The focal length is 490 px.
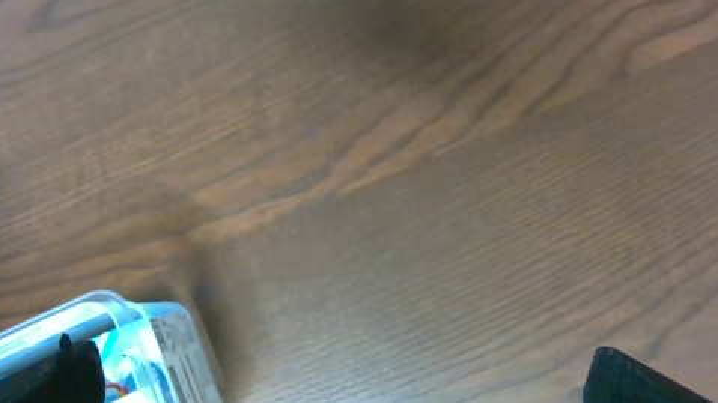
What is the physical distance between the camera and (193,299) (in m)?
0.364

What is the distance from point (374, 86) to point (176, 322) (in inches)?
8.83

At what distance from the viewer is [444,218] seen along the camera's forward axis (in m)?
0.349

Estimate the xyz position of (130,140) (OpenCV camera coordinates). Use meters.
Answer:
(-0.185, -0.049, 0.388)

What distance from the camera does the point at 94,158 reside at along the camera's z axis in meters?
0.390

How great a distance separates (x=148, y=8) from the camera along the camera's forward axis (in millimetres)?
401

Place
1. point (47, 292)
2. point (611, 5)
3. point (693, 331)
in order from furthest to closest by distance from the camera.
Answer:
point (47, 292)
point (611, 5)
point (693, 331)

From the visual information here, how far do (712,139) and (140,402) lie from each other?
0.407 metres

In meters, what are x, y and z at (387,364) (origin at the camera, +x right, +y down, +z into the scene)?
(0.020, 0.114, 0.341)

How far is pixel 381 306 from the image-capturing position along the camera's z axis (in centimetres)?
34.6

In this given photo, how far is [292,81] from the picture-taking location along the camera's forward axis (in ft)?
1.236

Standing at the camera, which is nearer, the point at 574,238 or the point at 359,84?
the point at 574,238

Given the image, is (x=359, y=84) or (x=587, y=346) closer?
(x=587, y=346)

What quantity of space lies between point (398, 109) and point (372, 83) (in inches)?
1.11

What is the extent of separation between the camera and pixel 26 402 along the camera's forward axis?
0.216ft

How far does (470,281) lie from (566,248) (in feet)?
0.225

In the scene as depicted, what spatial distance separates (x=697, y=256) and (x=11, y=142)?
530 mm

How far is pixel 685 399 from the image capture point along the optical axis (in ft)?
0.240

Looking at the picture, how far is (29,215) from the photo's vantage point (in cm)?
39.1

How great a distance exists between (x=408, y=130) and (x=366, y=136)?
3.1cm

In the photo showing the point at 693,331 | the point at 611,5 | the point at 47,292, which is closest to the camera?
the point at 693,331

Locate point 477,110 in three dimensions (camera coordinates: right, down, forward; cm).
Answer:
(8.6, -6.6, 35.6)

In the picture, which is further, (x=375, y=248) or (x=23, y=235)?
(x=23, y=235)
